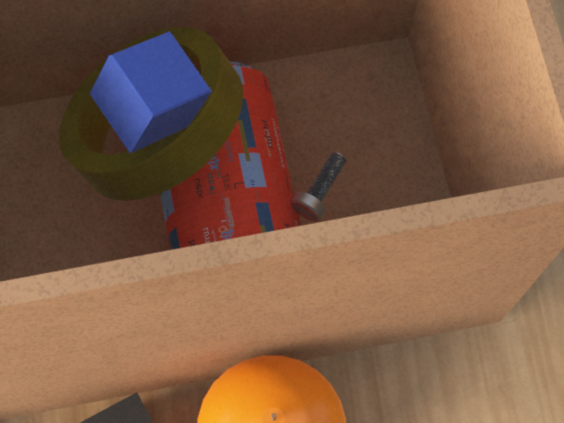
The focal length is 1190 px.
Operator: how far the cube seen at (150,91) from pixel (510,182)
Answer in inches. A rough figure will do.
Robot: 7
Operator: Could you tell me how far apart the bolt seen at (319,189) and pixel (101,99) really are, in inches? A rough figure will do.
Robot: 6
Operator: Guess how far the bolt seen at (319,189) is from the lens. Answer in inches. A rough figure will do.
Robot: 26
Operator: Work out which of pixel (530,398) and the cube seen at (150,91) is closer to the camera.
Robot: cube seen at (150,91)
Operator: Could you check which is nearer to the camera, pixel (105,286) or pixel (209,38)?
Robot: pixel (105,286)
Operator: What's the camera depth reading for pixel (355,64), in inches? A rough figure will do.
Robot: 29
Operator: Tell me the distance between pixel (530,398) and pixel (375,302). Answer in inches. A rough figure will do.
Robot: 6
